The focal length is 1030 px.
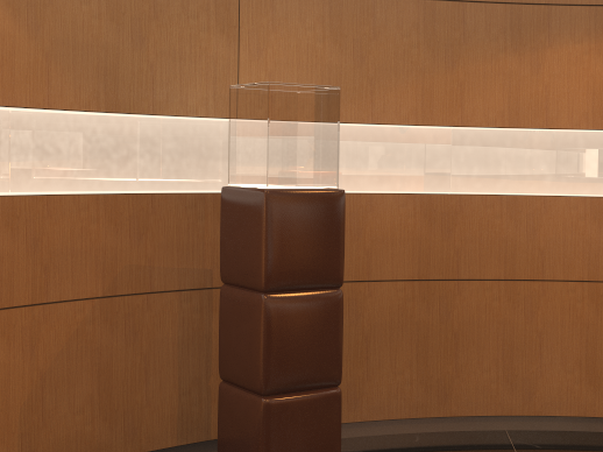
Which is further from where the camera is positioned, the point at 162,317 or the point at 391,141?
the point at 391,141

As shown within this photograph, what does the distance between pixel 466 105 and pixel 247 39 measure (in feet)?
4.49

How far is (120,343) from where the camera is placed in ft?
17.6

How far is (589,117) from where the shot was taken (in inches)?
239

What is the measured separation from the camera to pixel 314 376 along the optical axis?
16.5 feet

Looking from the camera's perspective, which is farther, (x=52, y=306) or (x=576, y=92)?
(x=576, y=92)

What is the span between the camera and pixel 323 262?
501 centimetres

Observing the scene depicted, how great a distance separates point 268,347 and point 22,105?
1.59 m

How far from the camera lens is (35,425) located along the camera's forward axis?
16.6ft

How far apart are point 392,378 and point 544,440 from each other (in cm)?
97

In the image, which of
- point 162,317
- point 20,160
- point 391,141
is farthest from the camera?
point 391,141

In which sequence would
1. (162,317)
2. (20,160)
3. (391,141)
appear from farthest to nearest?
(391,141) → (162,317) → (20,160)

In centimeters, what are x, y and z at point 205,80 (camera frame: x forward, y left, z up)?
(558, 51, 77)

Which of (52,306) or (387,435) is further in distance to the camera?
(387,435)

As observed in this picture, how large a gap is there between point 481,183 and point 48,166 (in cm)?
252

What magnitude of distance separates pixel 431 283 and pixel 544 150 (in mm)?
1053

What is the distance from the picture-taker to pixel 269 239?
15.9 feet

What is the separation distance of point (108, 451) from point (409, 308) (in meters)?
1.88

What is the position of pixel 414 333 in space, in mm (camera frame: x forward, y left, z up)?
(6140, -678, -643)

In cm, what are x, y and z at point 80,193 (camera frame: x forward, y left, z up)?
(518, 107, 16)

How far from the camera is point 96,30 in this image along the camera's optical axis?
17.0 feet

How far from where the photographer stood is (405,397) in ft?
20.2

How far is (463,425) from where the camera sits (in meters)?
6.27
